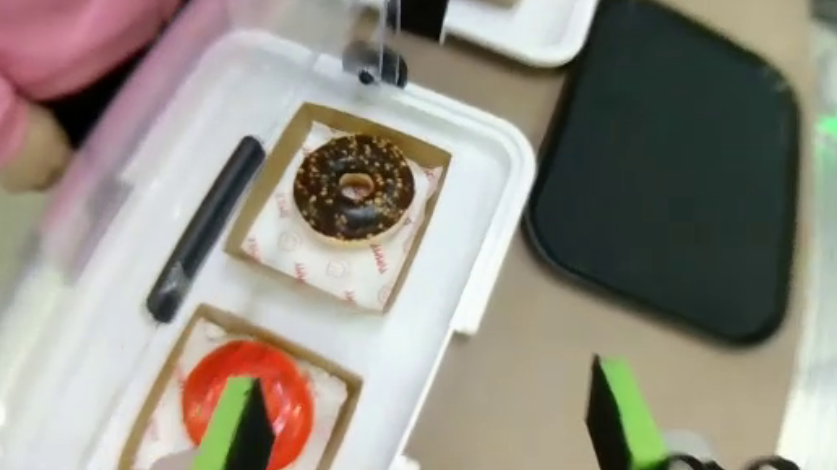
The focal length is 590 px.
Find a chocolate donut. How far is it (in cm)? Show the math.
Pixel: (356, 183)
Edge pixels: (305, 221), (403, 156)
Span in pixels = sqrt((403 - 305)^2 + (221 - 156)^2) = 118 px
True span ≈ 9.2 cm
Depth = focal length * true span / span in pixels = 590 * 9.2 / 118 = 46.0 cm
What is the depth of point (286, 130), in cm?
45.7
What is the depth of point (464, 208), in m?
0.466
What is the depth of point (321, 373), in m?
0.399
